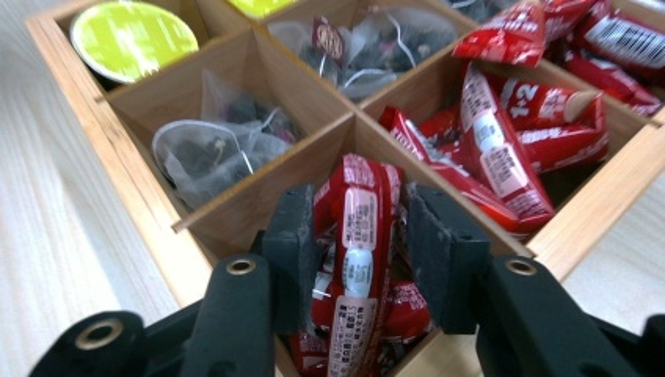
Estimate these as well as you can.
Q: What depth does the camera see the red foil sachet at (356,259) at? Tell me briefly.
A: 9 cm from the camera.
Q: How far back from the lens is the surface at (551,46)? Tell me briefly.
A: 16 cm from the camera.
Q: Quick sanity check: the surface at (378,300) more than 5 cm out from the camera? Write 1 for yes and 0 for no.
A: 1
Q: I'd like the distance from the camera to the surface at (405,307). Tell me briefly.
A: Roughly 11 cm from the viewpoint.
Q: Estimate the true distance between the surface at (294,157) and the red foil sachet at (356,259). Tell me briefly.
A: About 4 cm, straight-line.
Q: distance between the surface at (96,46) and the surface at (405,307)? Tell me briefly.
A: Estimated: 17 cm.
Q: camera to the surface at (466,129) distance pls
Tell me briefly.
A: Around 12 cm.
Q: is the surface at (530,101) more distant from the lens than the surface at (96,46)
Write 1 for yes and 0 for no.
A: 0
